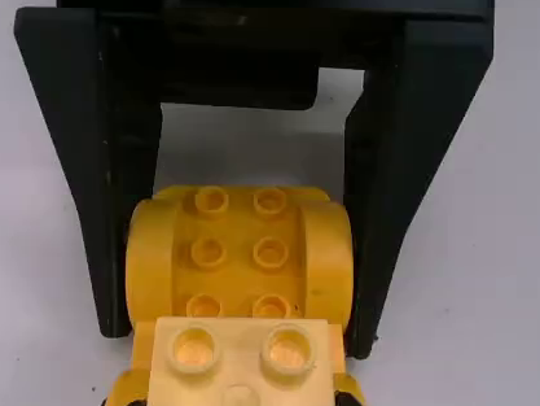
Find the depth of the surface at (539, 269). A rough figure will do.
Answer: about 0.16 meters
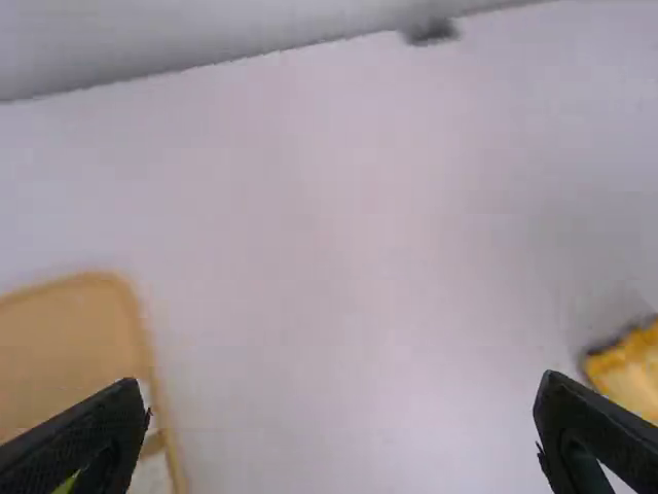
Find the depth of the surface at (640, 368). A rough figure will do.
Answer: about 0.28 meters
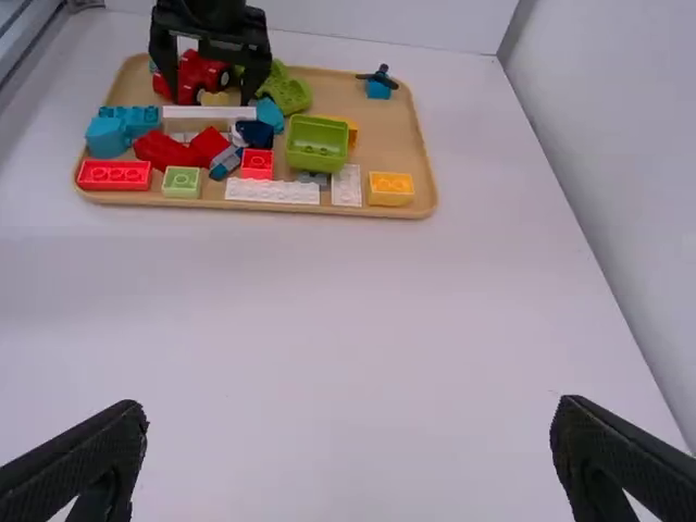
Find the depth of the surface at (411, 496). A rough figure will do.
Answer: about 0.31 meters
